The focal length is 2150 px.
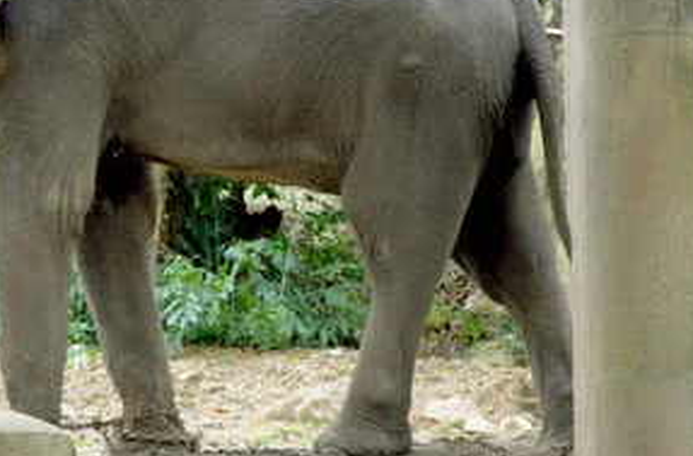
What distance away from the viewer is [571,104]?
5.52 meters

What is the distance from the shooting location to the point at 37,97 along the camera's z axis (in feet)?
23.1

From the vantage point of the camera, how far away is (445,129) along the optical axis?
7118mm

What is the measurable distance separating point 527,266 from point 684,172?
2.27 meters

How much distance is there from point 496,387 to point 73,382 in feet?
6.78

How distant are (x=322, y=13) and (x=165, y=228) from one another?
15.1ft

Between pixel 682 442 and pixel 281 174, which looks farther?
pixel 281 174

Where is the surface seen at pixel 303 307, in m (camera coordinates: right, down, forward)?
(-0.23, 0.42, 11.26)

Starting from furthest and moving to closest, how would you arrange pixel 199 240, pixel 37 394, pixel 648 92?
pixel 199 240 → pixel 37 394 → pixel 648 92

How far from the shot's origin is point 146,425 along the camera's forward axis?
763cm

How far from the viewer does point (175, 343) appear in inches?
416

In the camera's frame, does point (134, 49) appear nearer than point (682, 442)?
No

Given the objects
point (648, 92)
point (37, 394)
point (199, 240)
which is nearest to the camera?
point (648, 92)

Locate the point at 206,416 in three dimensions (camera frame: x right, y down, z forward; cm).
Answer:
(-60, 81, 926)

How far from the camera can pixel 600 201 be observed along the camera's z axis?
5325 mm

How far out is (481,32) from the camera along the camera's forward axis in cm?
717

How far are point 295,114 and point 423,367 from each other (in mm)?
3455

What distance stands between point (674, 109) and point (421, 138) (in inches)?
76.5

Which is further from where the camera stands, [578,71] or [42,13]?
[42,13]

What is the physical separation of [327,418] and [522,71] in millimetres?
2139

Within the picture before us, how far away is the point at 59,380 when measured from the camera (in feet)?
23.3

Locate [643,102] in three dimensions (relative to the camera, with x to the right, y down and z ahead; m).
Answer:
(0.72, -0.31, 5.27)

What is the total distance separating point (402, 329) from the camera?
724cm
